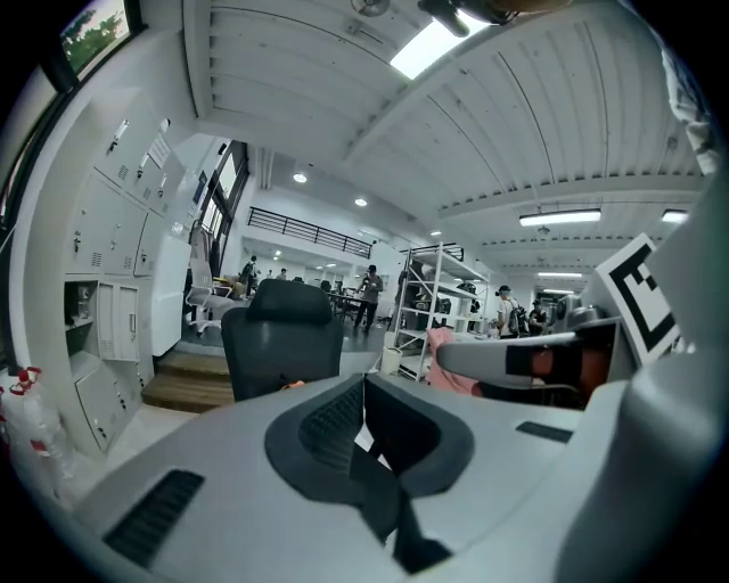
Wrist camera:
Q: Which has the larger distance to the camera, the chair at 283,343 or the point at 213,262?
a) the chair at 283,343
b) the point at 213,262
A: b
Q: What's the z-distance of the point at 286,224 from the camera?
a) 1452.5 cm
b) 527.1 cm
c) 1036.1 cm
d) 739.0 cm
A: b
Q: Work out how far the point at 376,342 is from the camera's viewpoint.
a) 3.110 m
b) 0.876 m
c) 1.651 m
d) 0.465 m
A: a
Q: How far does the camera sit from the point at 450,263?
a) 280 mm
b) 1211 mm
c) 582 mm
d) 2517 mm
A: d
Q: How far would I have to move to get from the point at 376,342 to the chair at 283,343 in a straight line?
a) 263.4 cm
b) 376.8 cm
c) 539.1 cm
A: a
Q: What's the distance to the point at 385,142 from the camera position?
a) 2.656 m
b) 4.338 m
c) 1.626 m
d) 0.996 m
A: c
